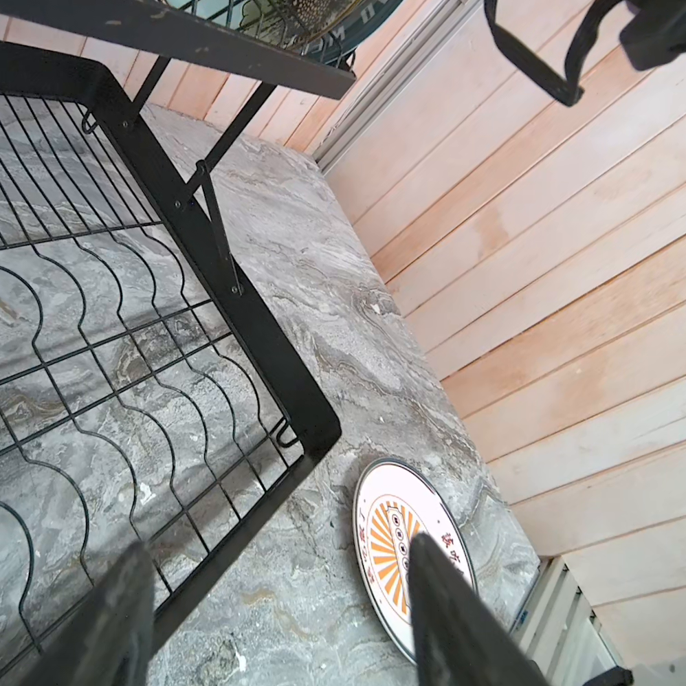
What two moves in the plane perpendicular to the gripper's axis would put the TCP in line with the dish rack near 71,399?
5.7 inches to the left, 4.7 inches down
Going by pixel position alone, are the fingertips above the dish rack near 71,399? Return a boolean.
false
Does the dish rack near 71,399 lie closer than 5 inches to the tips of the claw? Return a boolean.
false
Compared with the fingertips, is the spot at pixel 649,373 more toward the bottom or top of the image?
top
